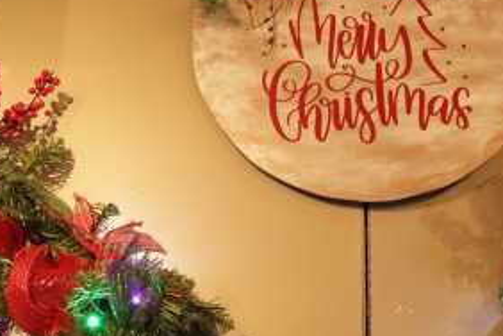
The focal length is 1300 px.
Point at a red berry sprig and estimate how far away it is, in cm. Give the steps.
Pixel: (29, 109)
Endpoints: (4, 138), (54, 74)
Size in pixels = sqrt((54 - 4)^2 + (138 - 74)^2) = 81 px
Physical size: about 9.0 cm
Depth = focal length * physical size / size in pixels = 1300 * 9.0 / 81 = 144.4 cm
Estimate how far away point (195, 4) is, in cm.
152.6
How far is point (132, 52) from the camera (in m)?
1.52
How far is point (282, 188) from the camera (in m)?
1.47
